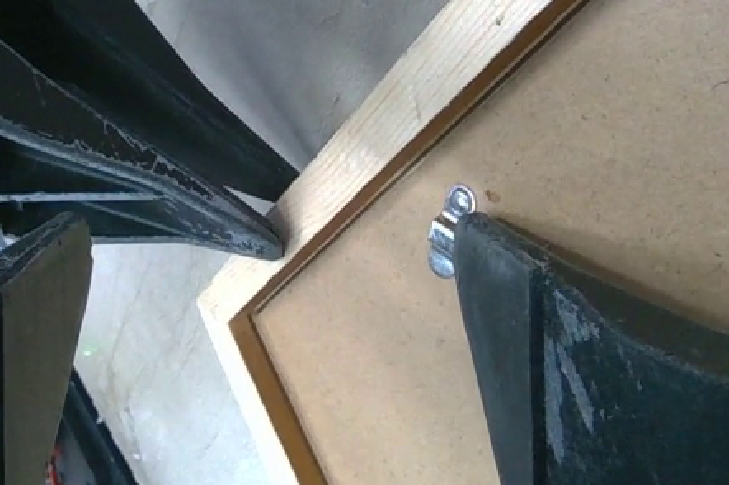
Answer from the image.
Do we move right or left to line up with the brown backing board at (721, 141)? Return JSON. Answer: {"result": "right"}
